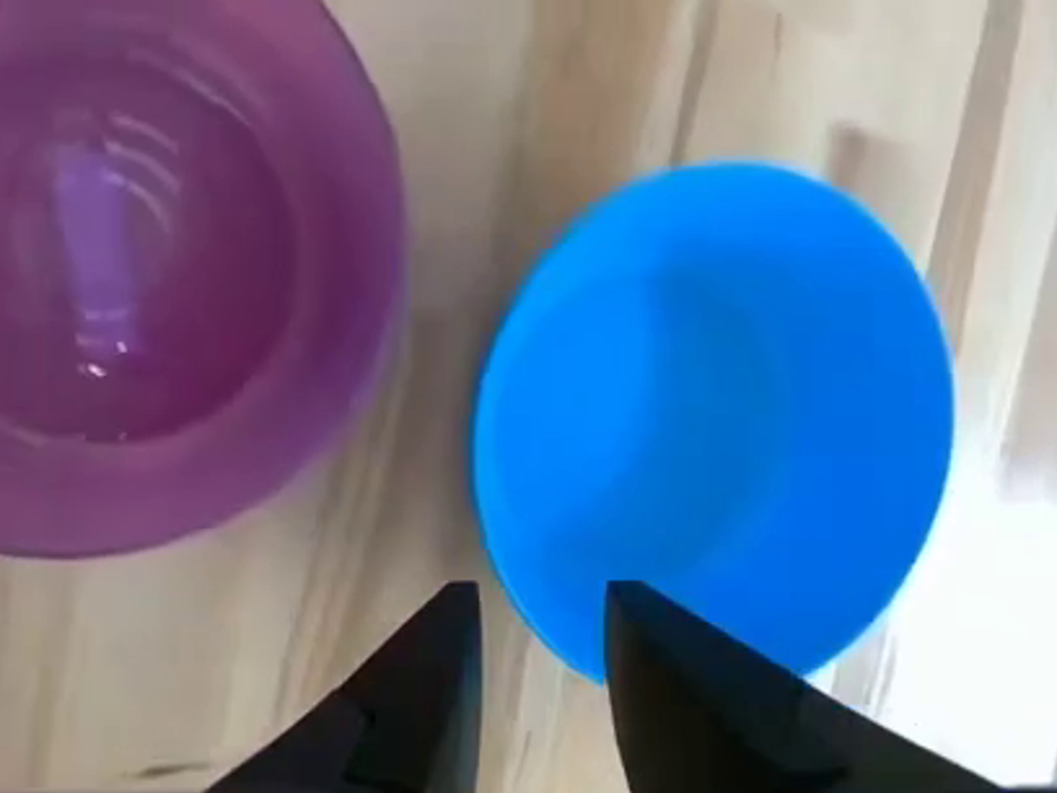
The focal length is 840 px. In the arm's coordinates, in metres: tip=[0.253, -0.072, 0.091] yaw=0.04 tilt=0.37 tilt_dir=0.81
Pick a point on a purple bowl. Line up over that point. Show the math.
Purple bowl: at (19, 260)
Spot straight below the gripper: (404, 501)
Offset right in the picture ≈ -0.086 m
Offset up in the picture ≈ 0.056 m
Picture right, in the arm's axes = (cos(yaw), sin(yaw)) = (cos(0.04), sin(0.04)) = (0.999, 0.040)
Picture up, in the arm's axes = (-sin(yaw), cos(yaw)) = (-0.040, 0.999)
Move = offset right × picture right + offset up × picture up = -0.086 × (0.999, 0.040) + 0.056 × (-0.040, 0.999) = (-0.088, 0.053) m
Goal = tip + move = (0.253, -0.072) + (-0.088, 0.053) = (0.165, -0.019) m
Distance to move = √((-0.088)² + 0.053²) = 0.103 m
Lined up before the move (within 0.02 m)? 0.103 ≥ 0.02, so no
